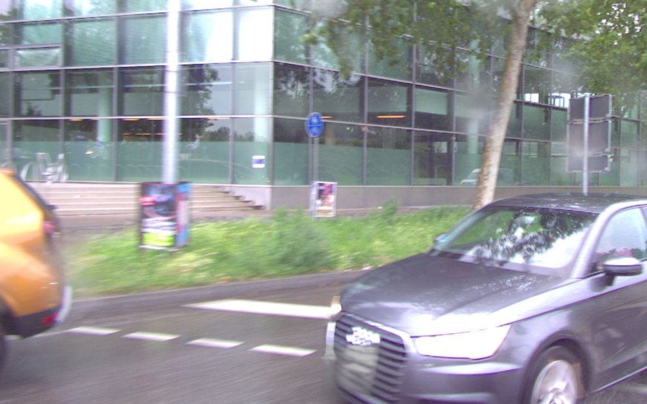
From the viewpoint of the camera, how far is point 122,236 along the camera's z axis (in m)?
9.97

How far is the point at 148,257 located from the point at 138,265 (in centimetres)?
65

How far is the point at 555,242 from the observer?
4843 mm

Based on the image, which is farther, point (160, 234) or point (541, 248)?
point (160, 234)

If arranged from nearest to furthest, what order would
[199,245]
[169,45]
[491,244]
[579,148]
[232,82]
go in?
[491,244], [169,45], [199,245], [579,148], [232,82]

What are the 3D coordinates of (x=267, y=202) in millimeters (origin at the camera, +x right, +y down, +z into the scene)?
(-1985, 26, 20342)

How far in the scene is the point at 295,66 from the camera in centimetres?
2518

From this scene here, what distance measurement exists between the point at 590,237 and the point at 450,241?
1174 millimetres

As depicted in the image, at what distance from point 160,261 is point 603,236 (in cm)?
591

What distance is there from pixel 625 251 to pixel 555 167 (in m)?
27.4

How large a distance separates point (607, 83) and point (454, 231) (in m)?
21.1

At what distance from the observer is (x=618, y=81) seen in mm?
22148

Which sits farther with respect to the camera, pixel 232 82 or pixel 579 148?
pixel 232 82

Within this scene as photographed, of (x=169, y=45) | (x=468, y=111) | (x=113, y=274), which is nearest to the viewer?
(x=113, y=274)

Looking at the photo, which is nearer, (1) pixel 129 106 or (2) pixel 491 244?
(2) pixel 491 244

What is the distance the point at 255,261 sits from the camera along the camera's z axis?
315 inches

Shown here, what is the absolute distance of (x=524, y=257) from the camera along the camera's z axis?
16.8 ft

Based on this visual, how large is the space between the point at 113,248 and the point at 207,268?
5.08ft

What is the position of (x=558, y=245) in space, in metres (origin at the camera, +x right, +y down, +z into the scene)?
(2.17, 0.39, 4.83)

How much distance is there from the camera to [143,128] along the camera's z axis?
170ft

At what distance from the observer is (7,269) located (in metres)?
4.08

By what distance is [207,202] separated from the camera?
768 inches

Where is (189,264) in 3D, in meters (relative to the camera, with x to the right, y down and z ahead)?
(-1.76, 0.80, 7.63)
